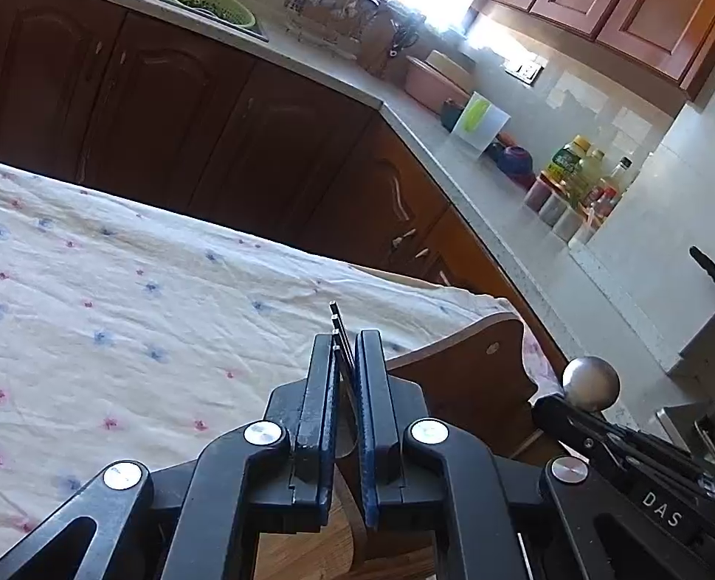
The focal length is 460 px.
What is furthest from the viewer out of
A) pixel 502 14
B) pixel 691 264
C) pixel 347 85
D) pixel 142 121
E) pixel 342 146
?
pixel 502 14

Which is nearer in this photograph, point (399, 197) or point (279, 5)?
point (399, 197)

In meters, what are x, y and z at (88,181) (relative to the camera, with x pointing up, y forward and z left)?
(0.282, 1.080, 0.748)

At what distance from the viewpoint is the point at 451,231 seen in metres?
0.853

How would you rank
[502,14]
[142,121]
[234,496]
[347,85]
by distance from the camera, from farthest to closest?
[502,14], [347,85], [142,121], [234,496]

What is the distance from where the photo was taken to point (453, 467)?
0.248ft

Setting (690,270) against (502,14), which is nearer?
(690,270)

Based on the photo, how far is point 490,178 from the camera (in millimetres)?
1104

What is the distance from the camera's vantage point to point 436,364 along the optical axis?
17.5cm

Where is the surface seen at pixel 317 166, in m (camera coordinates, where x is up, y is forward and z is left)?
(0.350, 1.264, 0.114)

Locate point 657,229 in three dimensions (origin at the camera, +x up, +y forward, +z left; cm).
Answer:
(10.4, 78.6, -62.1)

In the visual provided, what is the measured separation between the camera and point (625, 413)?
49.6cm

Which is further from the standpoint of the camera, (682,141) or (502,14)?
(502,14)

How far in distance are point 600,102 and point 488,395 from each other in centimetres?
134.0

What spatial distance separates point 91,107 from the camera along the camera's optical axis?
0.942 m

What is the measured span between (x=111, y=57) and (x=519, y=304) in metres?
1.040

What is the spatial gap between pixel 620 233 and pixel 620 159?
0.373 meters

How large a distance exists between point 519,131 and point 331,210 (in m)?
0.735

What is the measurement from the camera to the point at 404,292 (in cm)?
52.5

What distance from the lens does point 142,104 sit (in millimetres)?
987

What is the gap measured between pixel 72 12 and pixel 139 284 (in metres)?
0.910

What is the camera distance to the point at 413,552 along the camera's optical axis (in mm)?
156

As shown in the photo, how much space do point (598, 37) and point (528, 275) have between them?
27.89 inches
